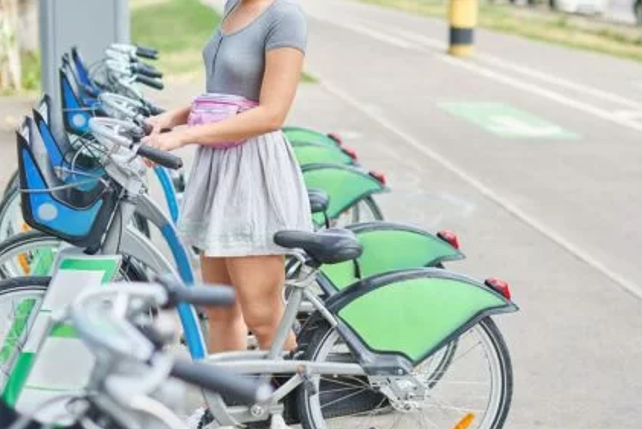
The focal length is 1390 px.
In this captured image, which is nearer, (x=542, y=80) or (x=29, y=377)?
(x=29, y=377)

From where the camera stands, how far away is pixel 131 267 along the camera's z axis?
491cm

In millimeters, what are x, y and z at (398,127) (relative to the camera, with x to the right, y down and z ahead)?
(796, -889, 14178)

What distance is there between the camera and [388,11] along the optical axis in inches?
1505

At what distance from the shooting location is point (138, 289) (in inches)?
93.1

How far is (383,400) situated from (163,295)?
2.43 meters

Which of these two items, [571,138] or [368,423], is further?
[571,138]

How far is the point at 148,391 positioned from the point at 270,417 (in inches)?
95.1

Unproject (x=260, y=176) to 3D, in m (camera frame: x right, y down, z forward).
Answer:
(-0.20, -0.13, 4.62)

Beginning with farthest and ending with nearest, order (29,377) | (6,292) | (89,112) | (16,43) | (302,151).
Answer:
(16,43)
(302,151)
(89,112)
(6,292)
(29,377)

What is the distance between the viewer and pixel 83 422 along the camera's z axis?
2.44 metres

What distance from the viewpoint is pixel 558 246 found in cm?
882

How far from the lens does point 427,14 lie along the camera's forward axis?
36.6 meters

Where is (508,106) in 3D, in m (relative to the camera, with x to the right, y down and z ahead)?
(2.23, -1.29, 16.43)

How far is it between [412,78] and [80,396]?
17014 millimetres

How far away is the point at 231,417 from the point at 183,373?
225 cm

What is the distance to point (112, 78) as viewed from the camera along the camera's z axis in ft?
21.7

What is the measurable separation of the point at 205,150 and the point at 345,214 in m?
2.66

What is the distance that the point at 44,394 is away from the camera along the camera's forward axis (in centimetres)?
369

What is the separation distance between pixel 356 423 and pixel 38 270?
1.26 metres

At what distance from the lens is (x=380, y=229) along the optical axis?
5289 millimetres

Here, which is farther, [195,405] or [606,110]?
[606,110]

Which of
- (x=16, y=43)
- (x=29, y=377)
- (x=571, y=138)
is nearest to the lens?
(x=29, y=377)
